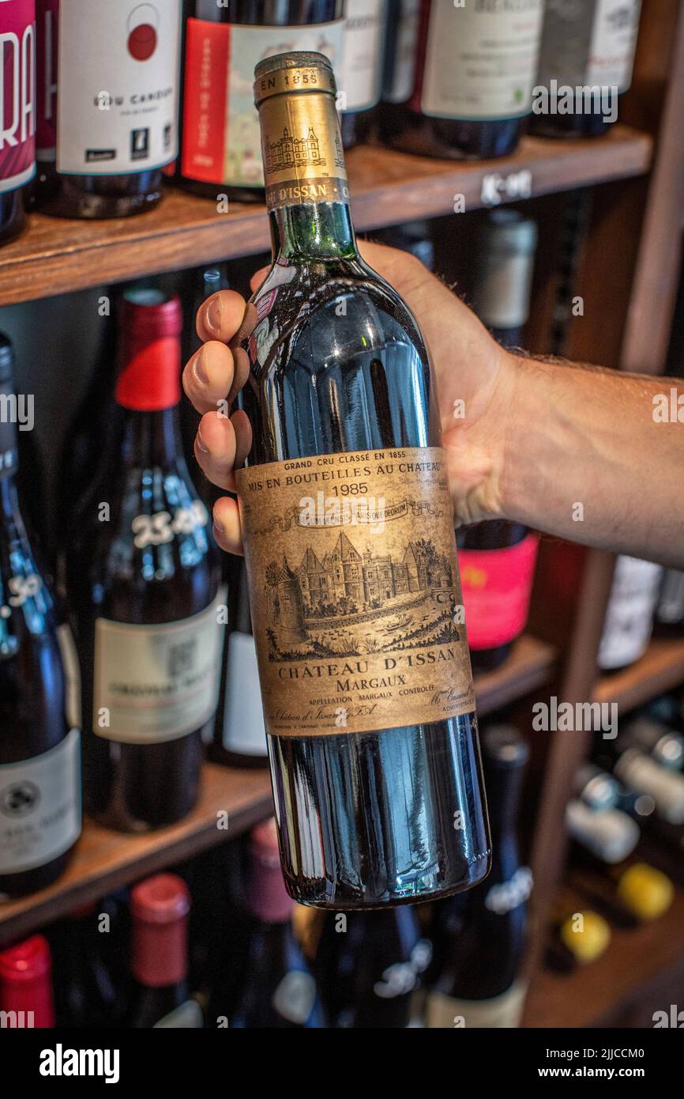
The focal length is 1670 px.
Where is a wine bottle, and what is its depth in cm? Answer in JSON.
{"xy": [348, 549], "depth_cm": 58.4}
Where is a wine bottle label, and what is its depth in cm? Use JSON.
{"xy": [356, 592], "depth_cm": 58.4}
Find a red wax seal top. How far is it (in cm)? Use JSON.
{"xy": [149, 351], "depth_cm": 73.5}
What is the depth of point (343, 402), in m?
0.611
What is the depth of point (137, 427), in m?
0.839
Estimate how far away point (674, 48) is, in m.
0.841
